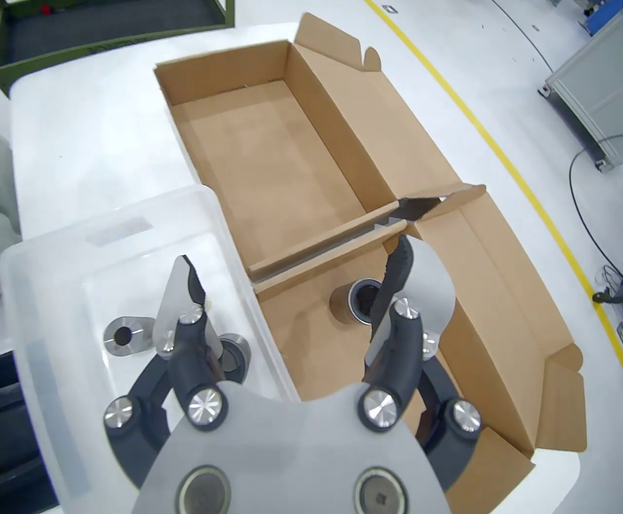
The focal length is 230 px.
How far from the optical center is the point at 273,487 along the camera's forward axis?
0.045m

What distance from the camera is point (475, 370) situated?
0.286 metres

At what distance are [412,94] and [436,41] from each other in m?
0.863

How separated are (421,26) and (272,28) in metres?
2.152

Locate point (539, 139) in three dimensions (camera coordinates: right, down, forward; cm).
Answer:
(180.7, -82.6, 164.9)

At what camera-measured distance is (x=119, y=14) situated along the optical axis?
644mm

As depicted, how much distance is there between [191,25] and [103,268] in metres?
0.821

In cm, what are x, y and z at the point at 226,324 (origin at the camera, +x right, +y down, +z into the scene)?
(-9.8, 9.6, 28.9)

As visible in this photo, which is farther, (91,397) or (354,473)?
(91,397)

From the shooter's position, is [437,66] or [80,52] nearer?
[80,52]

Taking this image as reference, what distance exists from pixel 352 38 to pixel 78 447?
743 millimetres

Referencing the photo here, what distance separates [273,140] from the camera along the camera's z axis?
1.240 ft

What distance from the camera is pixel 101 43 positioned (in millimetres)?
547

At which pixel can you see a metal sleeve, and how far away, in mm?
(355, 304), 250 mm

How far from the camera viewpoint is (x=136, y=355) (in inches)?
10.35

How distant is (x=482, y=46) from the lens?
76.80 inches

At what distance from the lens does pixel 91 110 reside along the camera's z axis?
343 millimetres

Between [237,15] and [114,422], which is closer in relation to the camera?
[114,422]
